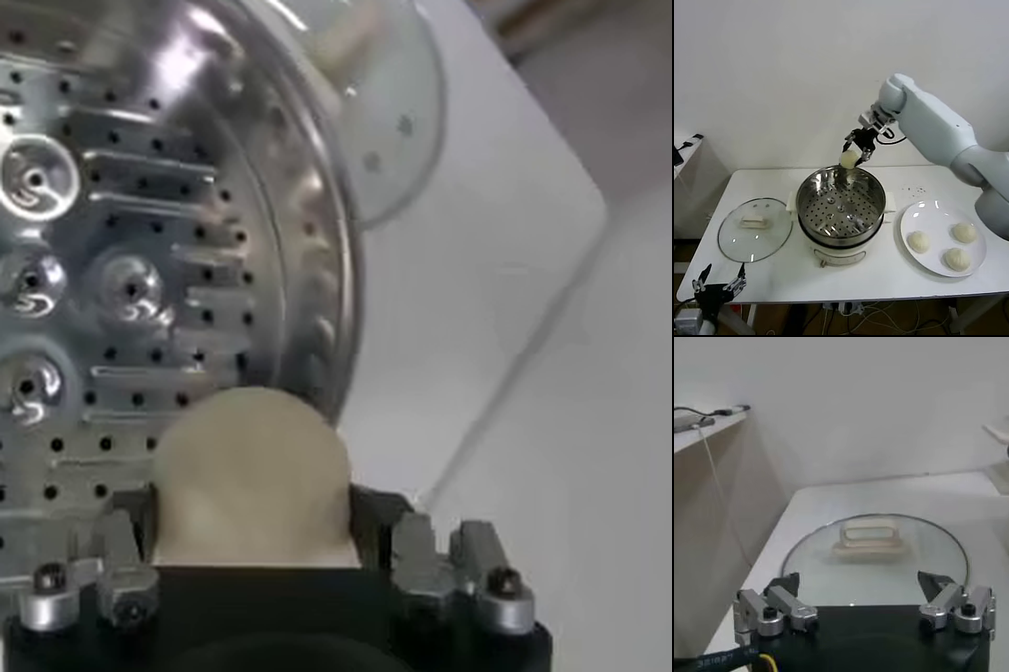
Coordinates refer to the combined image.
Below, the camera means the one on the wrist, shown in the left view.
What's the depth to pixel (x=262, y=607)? I'd estimate 15.2 centimeters.
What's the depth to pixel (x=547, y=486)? I'd estimate 55.5 centimeters.
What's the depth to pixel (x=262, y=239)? I'd estimate 39.1 centimeters.
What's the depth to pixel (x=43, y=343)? I'd estimate 32.2 centimeters.
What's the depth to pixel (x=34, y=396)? I'd estimate 31.7 centimeters.
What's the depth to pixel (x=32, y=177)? I'd estimate 32.7 centimeters.
